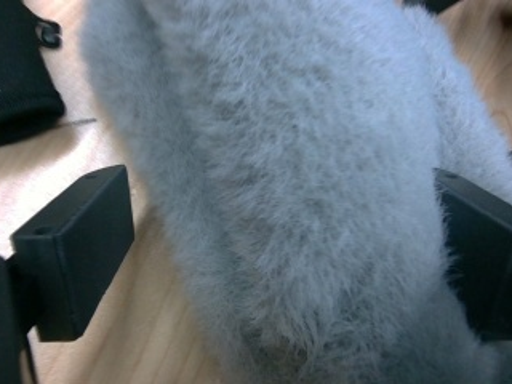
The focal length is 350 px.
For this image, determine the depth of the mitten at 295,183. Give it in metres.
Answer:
0.080
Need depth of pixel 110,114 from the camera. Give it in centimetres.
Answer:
11.8
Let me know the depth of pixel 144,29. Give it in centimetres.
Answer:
10.6
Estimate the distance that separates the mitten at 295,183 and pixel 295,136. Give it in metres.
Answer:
0.011
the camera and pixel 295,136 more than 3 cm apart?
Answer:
yes
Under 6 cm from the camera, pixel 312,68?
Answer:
no
